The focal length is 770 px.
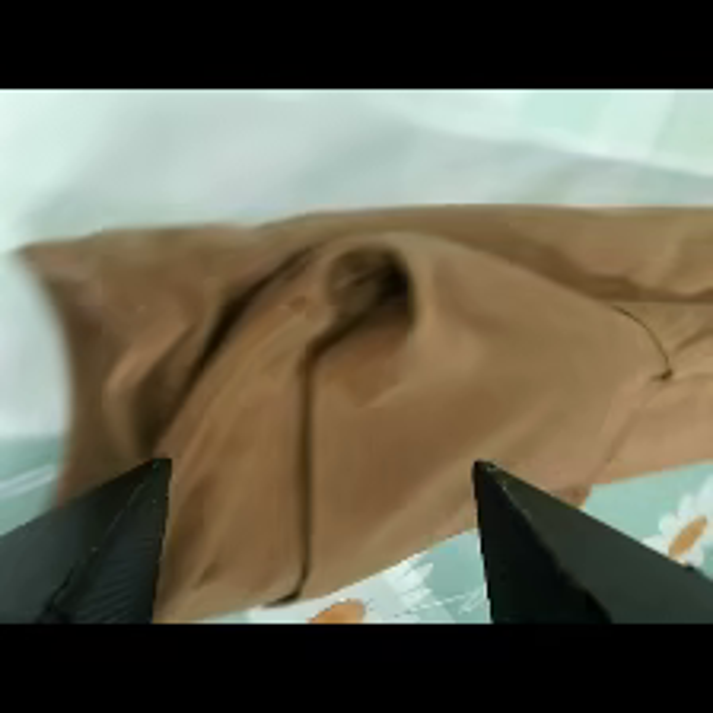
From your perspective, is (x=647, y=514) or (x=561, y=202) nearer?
(x=561, y=202)

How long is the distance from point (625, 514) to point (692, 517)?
89 millimetres

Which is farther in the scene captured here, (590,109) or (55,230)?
(590,109)

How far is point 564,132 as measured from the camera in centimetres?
27.5

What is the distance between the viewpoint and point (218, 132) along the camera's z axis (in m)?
0.208

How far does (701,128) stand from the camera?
12.39 inches

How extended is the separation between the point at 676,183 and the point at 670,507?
0.851 feet

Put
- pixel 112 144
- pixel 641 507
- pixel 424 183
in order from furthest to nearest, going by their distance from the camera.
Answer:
pixel 641 507
pixel 424 183
pixel 112 144

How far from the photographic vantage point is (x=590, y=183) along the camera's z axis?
0.297 meters

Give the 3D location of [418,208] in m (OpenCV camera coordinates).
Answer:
(0.029, -0.053, 0.255)

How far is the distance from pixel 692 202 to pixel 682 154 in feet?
0.096

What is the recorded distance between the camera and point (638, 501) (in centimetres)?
47.6

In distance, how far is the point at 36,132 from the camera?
0.185 meters

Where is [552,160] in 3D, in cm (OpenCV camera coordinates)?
(8.1, -7.6, 28.0)

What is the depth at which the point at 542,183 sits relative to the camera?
28.4cm

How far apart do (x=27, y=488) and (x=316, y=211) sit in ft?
0.411

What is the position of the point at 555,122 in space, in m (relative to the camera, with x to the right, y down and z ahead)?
(0.079, -0.087, 0.270)

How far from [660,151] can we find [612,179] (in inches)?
1.00

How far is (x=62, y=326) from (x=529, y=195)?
0.173 metres

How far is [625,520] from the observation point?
481 millimetres

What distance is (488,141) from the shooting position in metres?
0.260

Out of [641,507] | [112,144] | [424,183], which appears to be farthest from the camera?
[641,507]

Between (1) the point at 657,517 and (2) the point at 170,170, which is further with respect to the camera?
(1) the point at 657,517
